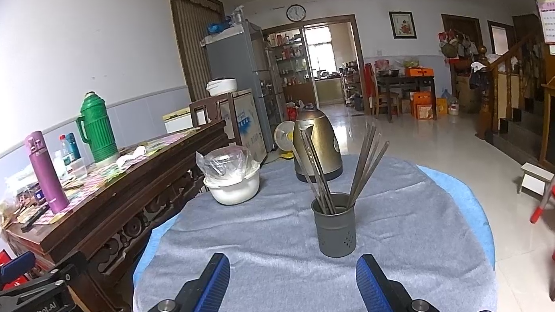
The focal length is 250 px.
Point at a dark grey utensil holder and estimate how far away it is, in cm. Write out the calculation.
Pixel: (336, 230)
Edges: (316, 229), (355, 221)
Apparent span = sqrt((355 - 316)^2 + (229 - 221)^2) = 40 px
Real span: about 7.0 cm
Depth = focal length * real span / apparent span = 250 * 7.0 / 40 = 43.8 cm
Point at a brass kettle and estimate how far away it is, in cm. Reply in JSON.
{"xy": [323, 136], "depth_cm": 71.5}
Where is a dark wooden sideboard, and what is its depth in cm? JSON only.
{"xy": [111, 226], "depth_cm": 50.9}
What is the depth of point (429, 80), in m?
3.337
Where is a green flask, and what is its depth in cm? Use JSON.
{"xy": [96, 132], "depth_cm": 76.0}
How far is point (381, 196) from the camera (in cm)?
60.9
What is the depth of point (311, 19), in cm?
379.4
